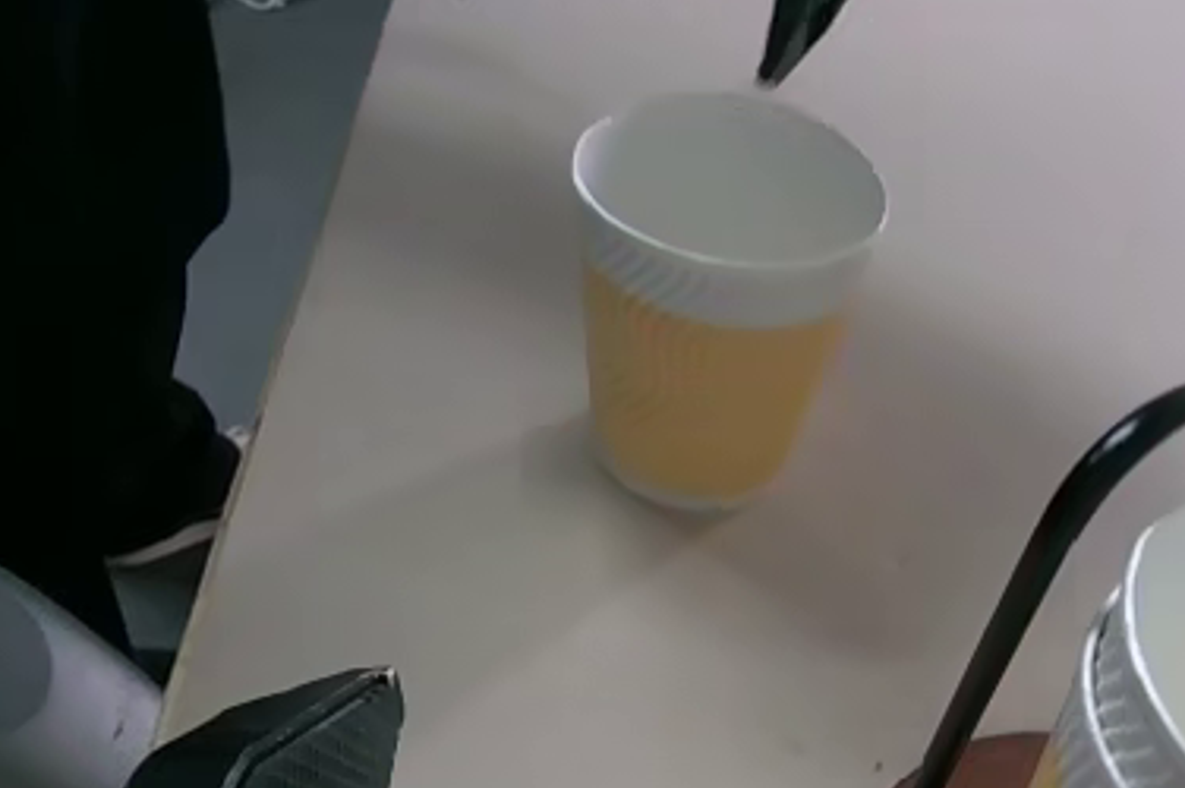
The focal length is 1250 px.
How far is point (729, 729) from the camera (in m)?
0.29
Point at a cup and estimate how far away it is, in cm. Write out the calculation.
Location: (732, 212)
Opposite edges: (722, 92), (752, 494)
Span in the image = √((752 − 722)² + (494 − 92)²) = 403 px
True span ≈ 10.0 cm
Depth = focal length × true span / span in the image = 1250 × 10.0 / 403 = 31.0 cm
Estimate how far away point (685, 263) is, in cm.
26.4
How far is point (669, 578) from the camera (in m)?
0.32
